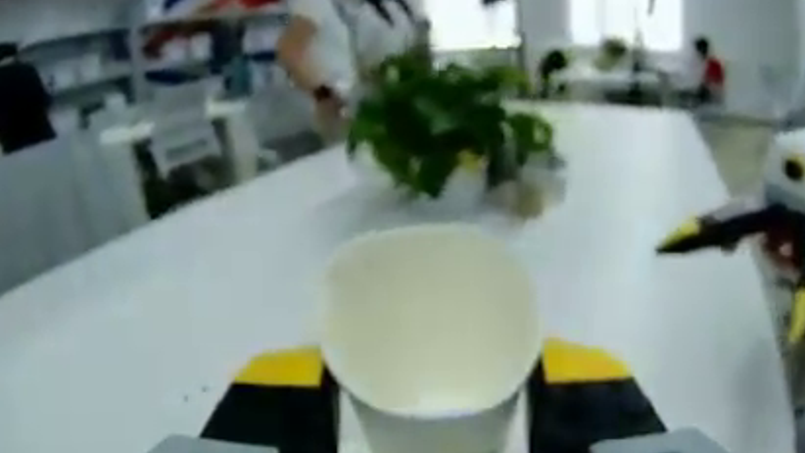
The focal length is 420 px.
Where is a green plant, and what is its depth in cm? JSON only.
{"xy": [426, 118], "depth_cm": 66.1}
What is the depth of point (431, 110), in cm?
66.7
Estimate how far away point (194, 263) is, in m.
0.669
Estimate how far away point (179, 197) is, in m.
2.745
